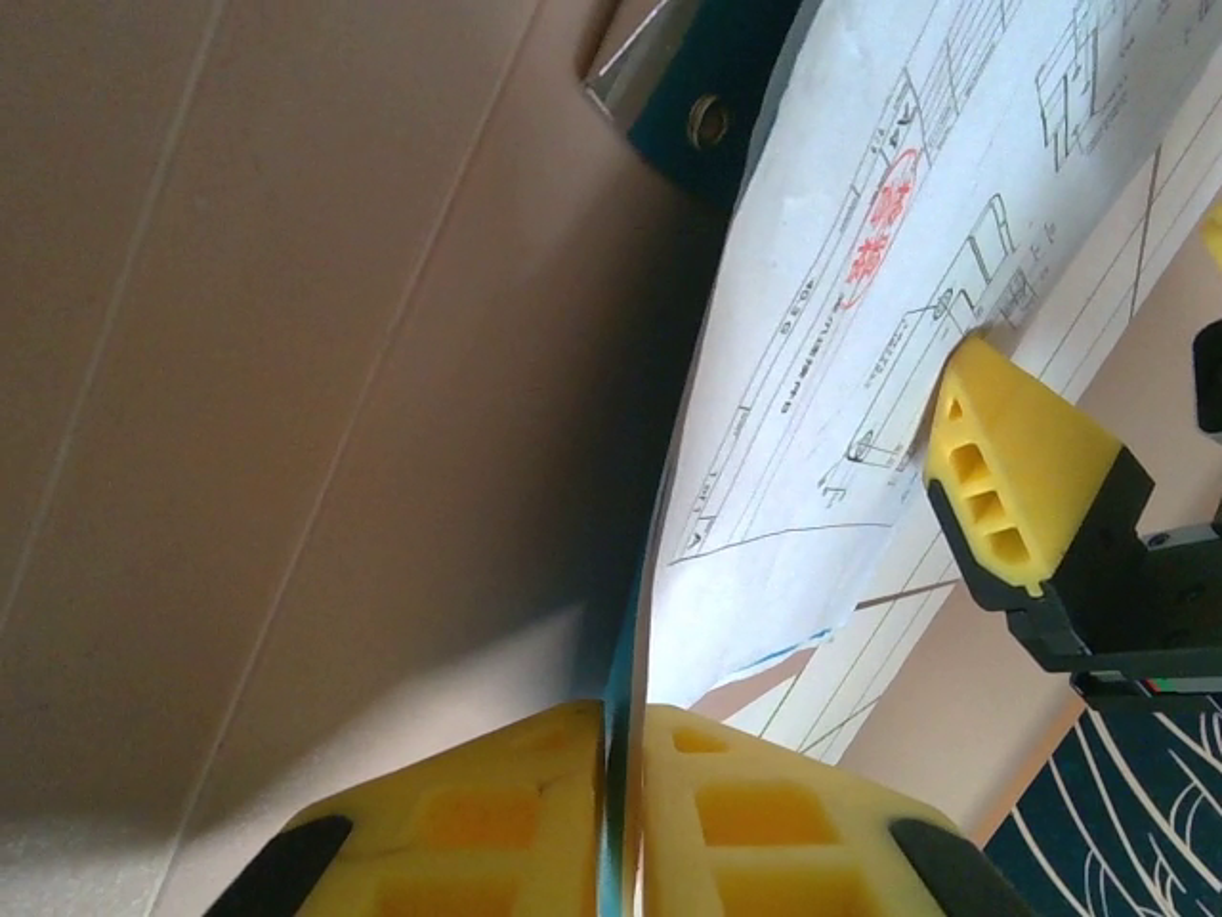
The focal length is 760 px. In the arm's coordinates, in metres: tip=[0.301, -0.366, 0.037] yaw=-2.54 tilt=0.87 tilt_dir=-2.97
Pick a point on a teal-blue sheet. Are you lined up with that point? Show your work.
Teal-blue sheet: pixel (625, 690)
Where the gripper would land if lowered vertically: (499, 631)
Error right in the picture ~ 0.002 m
Error up in the picture ~ 0.011 m, after correcting for the viewing angle (in raw pixels, the point is below the landing spot)
Picture right, in the arm's axes = (cos(yaw), sin(yaw)) = (cos(-2.54), sin(-2.54)) = (-0.824, -0.566)
Picture up, in the arm's axes = (-sin(yaw), cos(yaw)) = (0.566, -0.824)
Move = error right * picture right + error up * picture up = 0.002 * (-0.824, -0.566) + 0.011 * (0.566, -0.824) = (0.005, -0.010) m
New position = tip + move = (0.301, -0.366) + (0.005, -0.010) = (0.306, -0.376) m
Distance to move = sqrt(0.005**2 + (-0.010)**2) = 0.011 m
Lined up (within 0.02 m)? 0.011 < 0.02, so yes
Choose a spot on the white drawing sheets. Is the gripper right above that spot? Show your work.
White drawing sheets: pixel (898, 268)
Where the gripper would land if lowered vertically: (499, 631)
Error right in the picture ~ 0.091 m
Error up in the picture ~ 0.020 m
Picture right, in the arm's axes = (cos(yaw), sin(yaw)) = (cos(-2.54), sin(-2.54)) = (-0.824, -0.566)
Picture up, in the arm's axes = (-sin(yaw), cos(yaw)) = (0.566, -0.824)
Move = error right * picture right + error up * picture up = 0.091 * (-0.824, -0.566) + 0.020 * (0.566, -0.824) = (-0.064, -0.068) m
New position = tip + move = (0.301, -0.366) + (-0.064, -0.068) = (0.237, -0.434) m
Distance to move = sqrt((-0.064)**2 + (-0.068)**2) = 0.093 m
Lined up (within 0.02 m)? 0.093 >= 0.02, so no
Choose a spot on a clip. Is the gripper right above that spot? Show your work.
Clip: pixel (640, 58)
Where the gripper would land if lowered vertically: (499, 631)
Error right in the picture ~ 0.026 m
Error up in the picture ~ 0.068 m
Picture right, in the arm's axes = (cos(yaw), sin(yaw)) = (cos(-2.54), sin(-2.54)) = (-0.824, -0.566)
Picture up, in the arm's axes = (-sin(yaw), cos(yaw)) = (0.566, -0.824)
Move = error right * picture right + error up * picture up = 0.026 * (-0.824, -0.566) + 0.068 * (0.566, -0.824) = (0.017, -0.071) m
New position = tip + move = (0.301, -0.366) + (0.017, -0.071) = (0.318, -0.437) m
Distance to move = sqrt(0.017**2 + (-0.071)**2) = 0.073 m
Lined up (within 0.02 m)? 0.073 >= 0.02, so no
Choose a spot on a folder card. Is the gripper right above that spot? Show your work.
Folder card: pixel (802, 363)
Where the gripper would land if lowered vertically: (499, 631)
Error right in the picture ~ 0.062 m
Error up in the picture ~ 0.016 m
Picture right, in the arm's axes = (cos(yaw), sin(yaw)) = (cos(-2.54), sin(-2.54)) = (-0.824, -0.566)
Picture up, in the arm's axes = (-sin(yaw), cos(yaw)) = (0.566, -0.824)
Move = error right * picture right + error up * picture up = 0.062 * (-0.824, -0.566) + 0.016 * (0.566, -0.824) = (-0.042, -0.048) m
New position = tip + move = (0.301, -0.366) + (-0.042, -0.048) = (0.259, -0.414) m
Distance to move = sqrt((-0.042)**2 + (-0.048)**2) = 0.064 m
Lined up (within 0.02 m)? 0.064 >= 0.02, so no
